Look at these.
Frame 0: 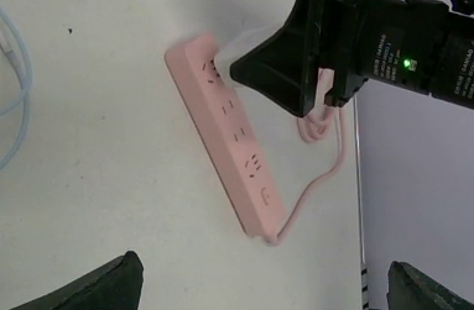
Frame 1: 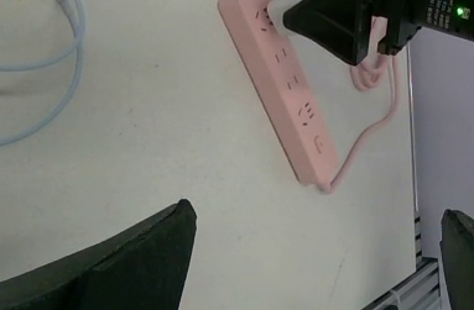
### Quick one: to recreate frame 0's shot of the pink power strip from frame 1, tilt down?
no

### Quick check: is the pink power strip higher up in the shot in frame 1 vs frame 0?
yes

